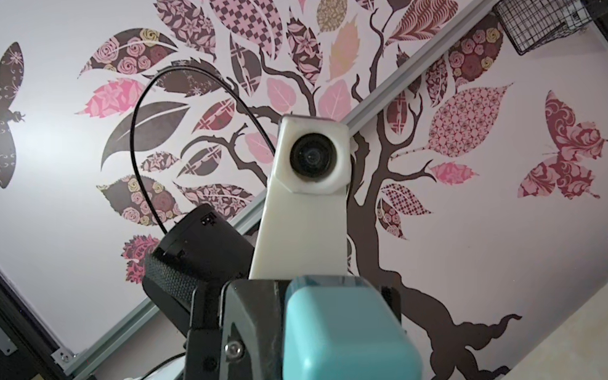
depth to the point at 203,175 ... 68 cm
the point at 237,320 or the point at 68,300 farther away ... The point at 68,300
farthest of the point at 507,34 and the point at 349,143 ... The point at 507,34
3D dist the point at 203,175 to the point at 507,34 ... 55 cm
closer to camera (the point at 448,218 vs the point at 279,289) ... The point at 279,289
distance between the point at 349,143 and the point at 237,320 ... 9 cm
